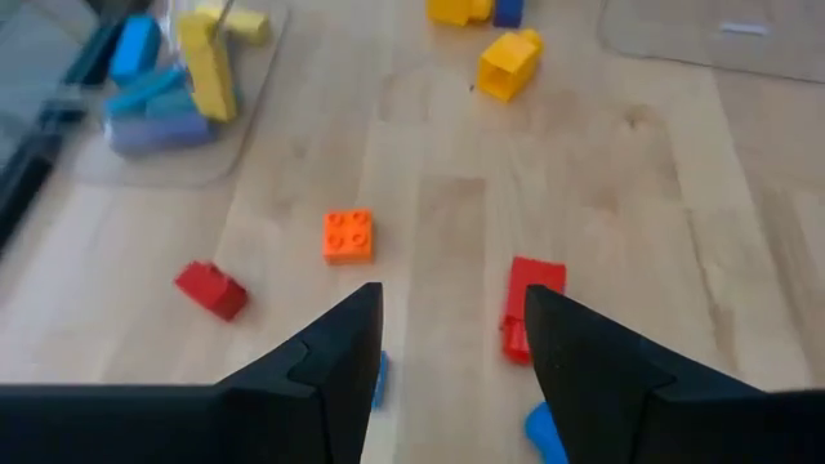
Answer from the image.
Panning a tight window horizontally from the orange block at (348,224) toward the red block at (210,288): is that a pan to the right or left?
left
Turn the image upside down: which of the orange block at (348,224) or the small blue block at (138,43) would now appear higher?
the orange block
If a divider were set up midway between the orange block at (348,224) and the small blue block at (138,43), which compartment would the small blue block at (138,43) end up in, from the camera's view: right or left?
left
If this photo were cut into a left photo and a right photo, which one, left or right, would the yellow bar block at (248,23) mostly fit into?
left
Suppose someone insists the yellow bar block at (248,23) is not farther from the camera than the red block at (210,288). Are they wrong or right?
wrong
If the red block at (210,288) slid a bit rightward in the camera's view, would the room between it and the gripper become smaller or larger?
smaller
